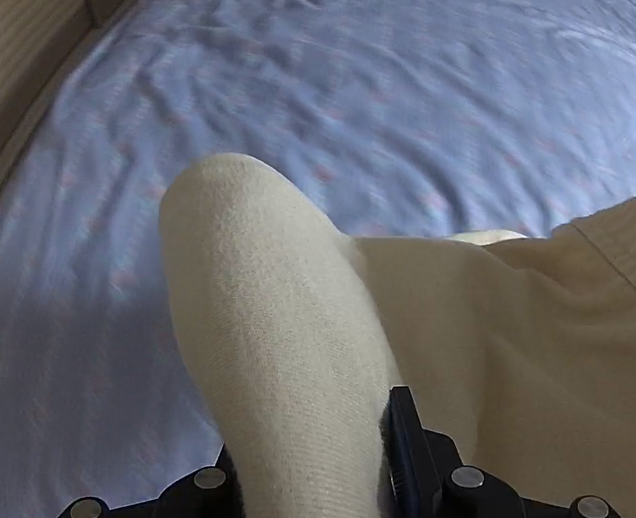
**Question:** Tell me if pixel (592, 23) is beyond 10 inches from the camera. True or false?
**Answer:** true

**Question:** How far does pixel (177, 380) lie from the point of view of this shot?
**Answer:** It's 11.9 inches away.

**Question:** Depth to pixel (467, 328), please.
**Answer:** About 6.9 inches.

**Question:** If you measured from the camera, would pixel (307, 42) or pixel (367, 223) be closer?
**Answer:** Pixel (367, 223), I think.

**Question:** How far is pixel (463, 114) from me, looking through this camera?
**Answer:** 17.8 inches or so.

**Question:** Could you estimate how far pixel (407, 33) is from the camera?
**Answer:** Around 20.4 inches.

**Question:** Please compute the straight-line distance between pixel (463, 114) and pixel (177, 380).
**Answer:** Around 16.1 inches, point to point.

